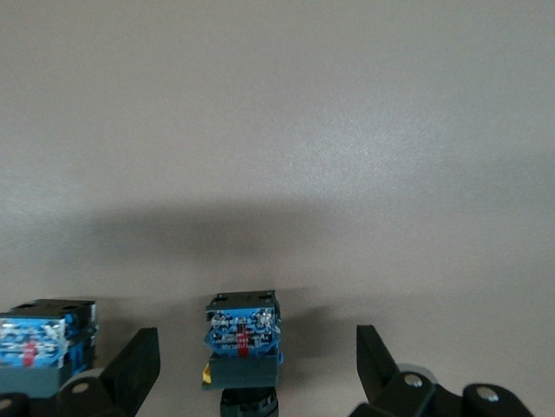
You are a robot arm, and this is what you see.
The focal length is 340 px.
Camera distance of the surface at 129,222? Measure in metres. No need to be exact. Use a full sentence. The camera sees the surface at 129,222 at a depth of 0.19 metres.
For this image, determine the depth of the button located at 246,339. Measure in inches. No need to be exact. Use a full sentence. The button located at 246,339 appears at a camera distance of 6 inches.
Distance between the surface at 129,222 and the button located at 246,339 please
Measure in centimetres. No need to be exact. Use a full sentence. The estimated distance from the button located at 246,339 to the surface at 129,222 is 9 centimetres.
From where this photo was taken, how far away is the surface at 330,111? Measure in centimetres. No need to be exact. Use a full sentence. Measured from the camera, the surface at 330,111 is 18 centimetres away.
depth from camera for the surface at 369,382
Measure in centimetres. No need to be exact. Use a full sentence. The distance between the lens and the surface at 369,382 is 13 centimetres.
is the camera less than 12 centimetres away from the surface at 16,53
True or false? False.
